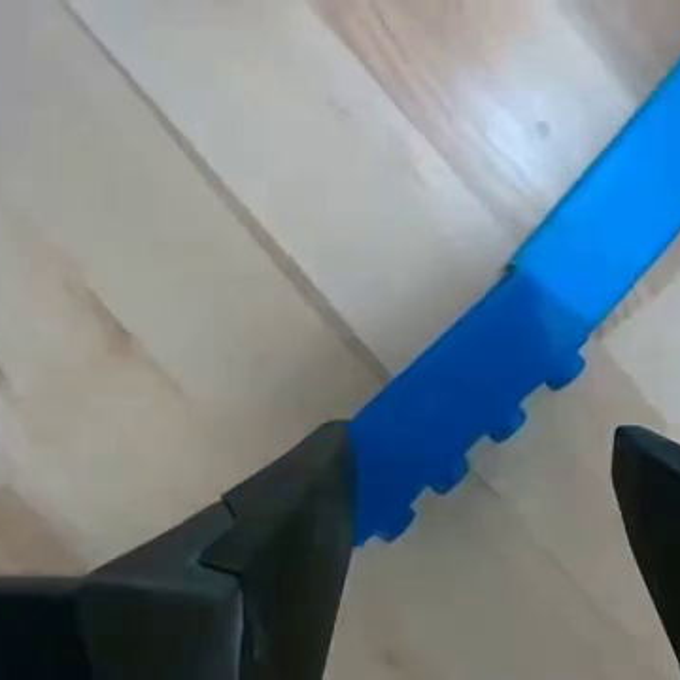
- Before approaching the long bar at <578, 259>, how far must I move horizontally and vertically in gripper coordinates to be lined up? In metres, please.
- Right 0.021 m, up 0.025 m
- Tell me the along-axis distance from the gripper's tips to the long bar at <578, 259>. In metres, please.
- 0.036 m
